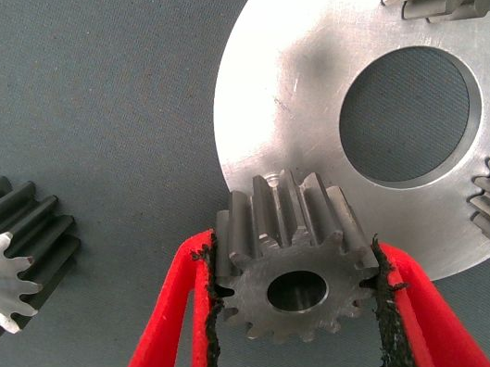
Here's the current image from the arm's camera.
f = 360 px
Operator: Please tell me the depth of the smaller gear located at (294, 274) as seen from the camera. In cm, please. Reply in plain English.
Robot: The estimated depth of the smaller gear located at (294, 274) from the camera is 9.4 centimeters.
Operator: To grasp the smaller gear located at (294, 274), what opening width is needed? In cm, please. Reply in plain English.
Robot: The true width of the smaller gear located at (294, 274) is 3.8 centimeters.
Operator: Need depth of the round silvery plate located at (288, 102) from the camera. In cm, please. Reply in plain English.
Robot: In camera coordinates, the round silvery plate located at (288, 102) has a depth of 12.6 centimeters.
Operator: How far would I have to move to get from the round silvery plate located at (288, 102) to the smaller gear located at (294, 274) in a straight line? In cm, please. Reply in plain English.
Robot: As the crow flies, the round silvery plate located at (288, 102) to the smaller gear located at (294, 274) is 5.9 centimeters.
